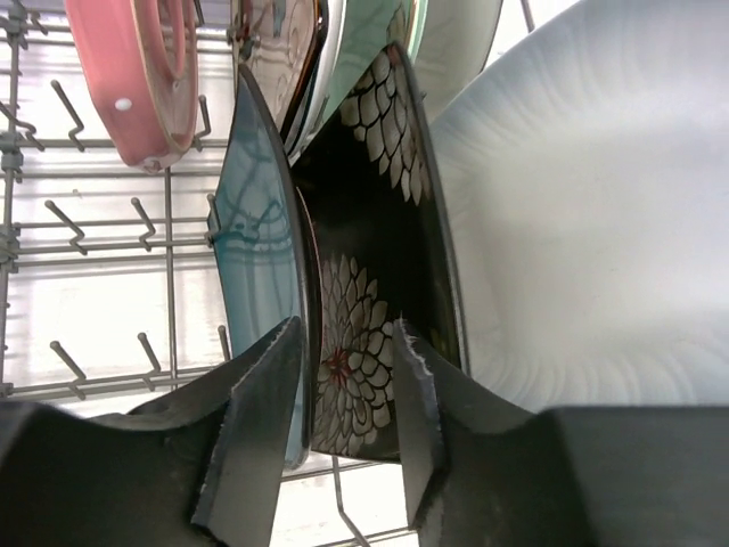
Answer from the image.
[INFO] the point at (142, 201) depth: 37 cm
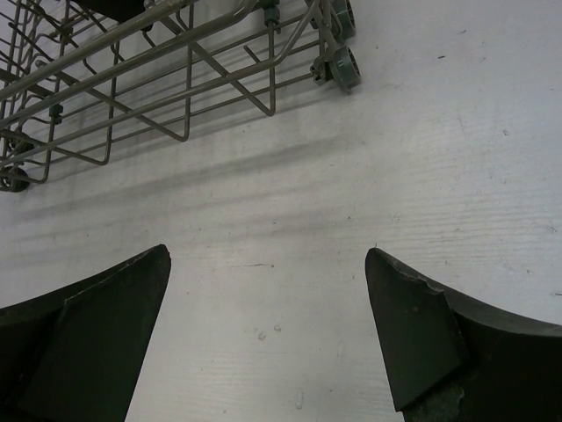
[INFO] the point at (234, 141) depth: 32 cm
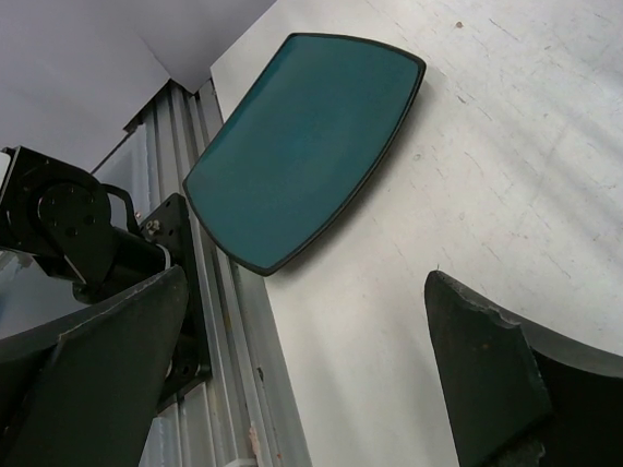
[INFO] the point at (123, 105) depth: 56 cm
